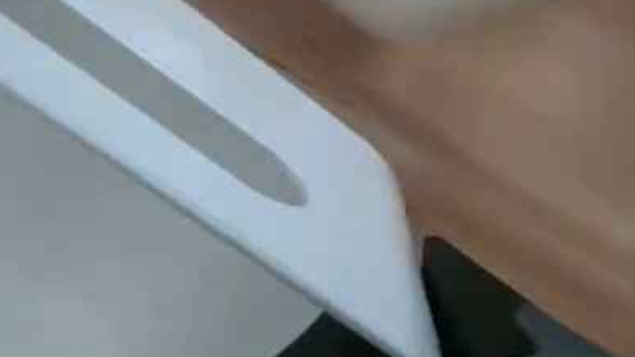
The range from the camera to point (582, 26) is 21.4 cm.
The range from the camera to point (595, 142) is 20.6 cm.
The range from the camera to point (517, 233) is 21.2 cm.
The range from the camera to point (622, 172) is 20.0 cm.
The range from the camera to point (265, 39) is 27.8 cm.
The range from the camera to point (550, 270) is 20.5 cm.
